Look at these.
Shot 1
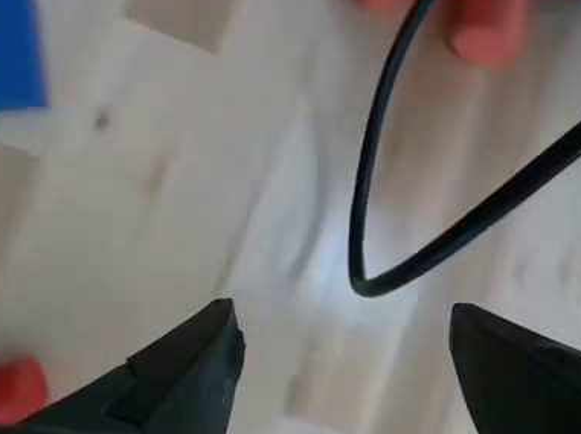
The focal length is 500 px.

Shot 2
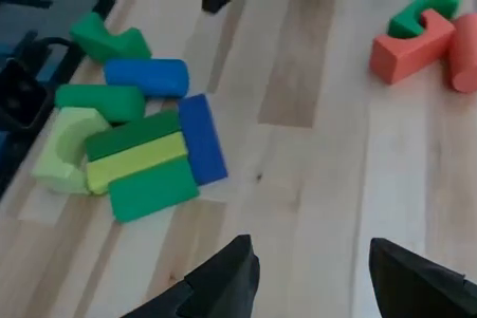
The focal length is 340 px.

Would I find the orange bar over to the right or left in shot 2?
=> right
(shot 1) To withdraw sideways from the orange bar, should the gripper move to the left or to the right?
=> left
